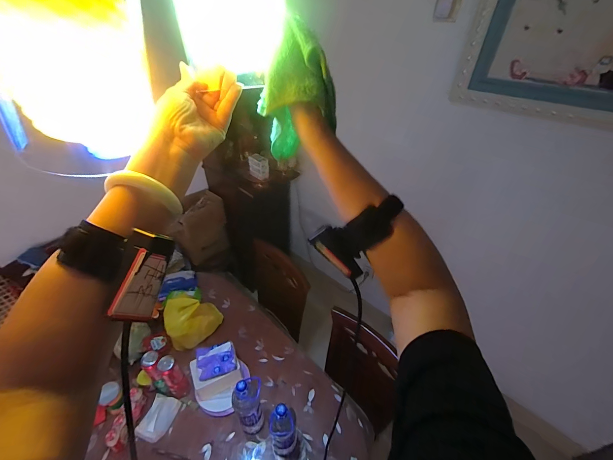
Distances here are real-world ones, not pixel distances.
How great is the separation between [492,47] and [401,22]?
34.7 cm

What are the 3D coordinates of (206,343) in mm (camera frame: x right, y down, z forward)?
(-437, 493, 1205)

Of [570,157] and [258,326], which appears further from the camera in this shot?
[258,326]

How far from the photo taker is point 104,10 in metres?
0.207

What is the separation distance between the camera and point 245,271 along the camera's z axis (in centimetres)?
185.9

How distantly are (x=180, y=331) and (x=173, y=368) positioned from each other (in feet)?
0.493

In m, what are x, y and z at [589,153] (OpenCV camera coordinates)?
(0.733, -0.199, 0.717)

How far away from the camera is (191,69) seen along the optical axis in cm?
30.7

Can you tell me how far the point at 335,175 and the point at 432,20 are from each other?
3.641ft

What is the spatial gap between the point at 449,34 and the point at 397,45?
0.190m

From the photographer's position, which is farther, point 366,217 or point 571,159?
point 571,159

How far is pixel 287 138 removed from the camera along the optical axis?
33.7cm

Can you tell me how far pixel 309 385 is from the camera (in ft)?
3.582

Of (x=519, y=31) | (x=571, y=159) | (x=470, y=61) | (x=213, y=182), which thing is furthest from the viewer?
(x=213, y=182)

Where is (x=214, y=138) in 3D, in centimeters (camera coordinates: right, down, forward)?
(-9.7, -9.6, 29.1)

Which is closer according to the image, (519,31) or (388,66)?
(519,31)

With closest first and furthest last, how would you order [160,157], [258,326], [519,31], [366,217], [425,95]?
1. [160,157]
2. [366,217]
3. [519,31]
4. [425,95]
5. [258,326]

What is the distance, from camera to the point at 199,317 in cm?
123.1

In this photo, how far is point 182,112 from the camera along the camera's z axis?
271 millimetres

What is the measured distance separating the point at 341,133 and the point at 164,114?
0.817m

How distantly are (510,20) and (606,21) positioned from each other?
0.233 meters

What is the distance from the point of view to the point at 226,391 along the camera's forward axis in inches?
40.89

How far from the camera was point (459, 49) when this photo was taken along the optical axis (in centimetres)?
101.2
